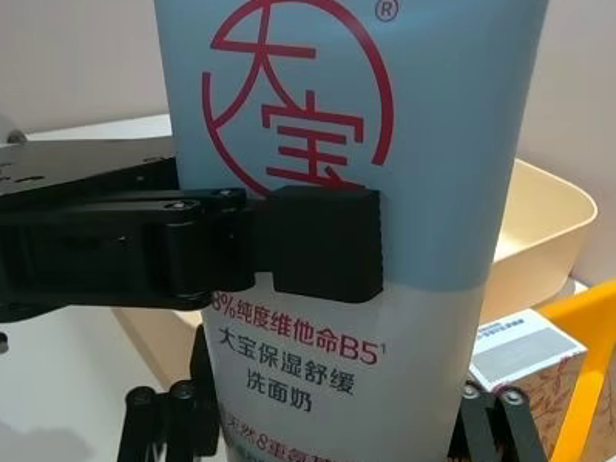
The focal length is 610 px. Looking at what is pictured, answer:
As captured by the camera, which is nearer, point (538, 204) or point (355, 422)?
point (355, 422)

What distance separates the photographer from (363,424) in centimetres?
11.9

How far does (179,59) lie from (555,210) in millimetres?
454

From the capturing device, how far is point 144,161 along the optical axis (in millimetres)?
136

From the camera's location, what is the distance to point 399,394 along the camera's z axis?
0.114m

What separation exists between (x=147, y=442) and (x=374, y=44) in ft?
0.332

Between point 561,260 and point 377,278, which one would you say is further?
point 561,260

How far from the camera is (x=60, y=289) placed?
10.8 centimetres

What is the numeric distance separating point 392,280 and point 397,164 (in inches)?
0.82

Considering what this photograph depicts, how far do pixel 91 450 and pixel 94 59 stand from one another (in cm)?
50.6

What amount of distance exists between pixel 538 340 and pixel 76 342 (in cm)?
29.2

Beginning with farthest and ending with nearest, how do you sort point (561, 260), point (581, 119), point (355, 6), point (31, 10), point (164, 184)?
point (31, 10) → point (581, 119) → point (561, 260) → point (164, 184) → point (355, 6)

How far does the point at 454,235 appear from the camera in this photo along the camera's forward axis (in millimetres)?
97

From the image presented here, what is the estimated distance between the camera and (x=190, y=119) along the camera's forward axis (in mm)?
111

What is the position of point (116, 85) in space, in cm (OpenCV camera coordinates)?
(-23.2, -17.6, 72.3)

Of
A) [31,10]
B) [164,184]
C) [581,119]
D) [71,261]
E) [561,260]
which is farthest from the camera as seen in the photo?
[31,10]

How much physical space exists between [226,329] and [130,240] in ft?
0.100

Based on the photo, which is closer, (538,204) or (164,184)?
(164,184)

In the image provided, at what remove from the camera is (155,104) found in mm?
755

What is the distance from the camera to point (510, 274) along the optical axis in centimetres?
40.4

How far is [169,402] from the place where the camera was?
145 millimetres

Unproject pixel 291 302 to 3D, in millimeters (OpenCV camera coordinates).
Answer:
(-3, 13, 113)

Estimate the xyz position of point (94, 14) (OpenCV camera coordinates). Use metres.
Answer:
(-0.242, -0.246, 0.675)
